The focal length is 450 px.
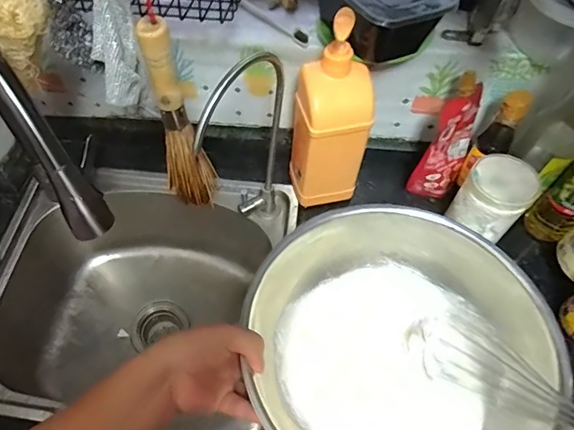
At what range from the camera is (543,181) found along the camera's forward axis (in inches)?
25.83

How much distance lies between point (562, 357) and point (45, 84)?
758 millimetres

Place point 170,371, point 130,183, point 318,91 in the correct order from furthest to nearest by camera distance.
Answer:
point 130,183 > point 318,91 > point 170,371

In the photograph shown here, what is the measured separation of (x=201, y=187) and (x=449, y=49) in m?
0.369

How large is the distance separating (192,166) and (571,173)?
1.604 ft

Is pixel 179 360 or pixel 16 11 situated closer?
pixel 179 360

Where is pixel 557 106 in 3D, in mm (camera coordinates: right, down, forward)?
(328, -132, 600)

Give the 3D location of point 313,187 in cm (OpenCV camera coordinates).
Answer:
(3.6, -4.0, 67.9)

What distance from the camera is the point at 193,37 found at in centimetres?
61.4

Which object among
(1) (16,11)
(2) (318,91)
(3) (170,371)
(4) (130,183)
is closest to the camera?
(3) (170,371)

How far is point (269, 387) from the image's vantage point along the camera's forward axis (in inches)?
15.98

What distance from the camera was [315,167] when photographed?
25.07 inches

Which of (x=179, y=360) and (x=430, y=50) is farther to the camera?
(x=430, y=50)

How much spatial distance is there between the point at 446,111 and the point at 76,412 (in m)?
0.560

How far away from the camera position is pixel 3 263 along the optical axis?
0.640 meters

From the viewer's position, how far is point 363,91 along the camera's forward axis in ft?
1.914

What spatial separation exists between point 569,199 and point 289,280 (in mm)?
419

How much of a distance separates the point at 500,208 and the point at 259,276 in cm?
35.6

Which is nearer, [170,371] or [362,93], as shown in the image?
[170,371]

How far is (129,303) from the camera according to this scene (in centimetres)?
82.5

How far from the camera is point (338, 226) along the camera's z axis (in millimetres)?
468

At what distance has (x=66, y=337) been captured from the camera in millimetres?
773

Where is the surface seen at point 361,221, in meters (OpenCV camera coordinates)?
(0.074, 0.008, 0.473)
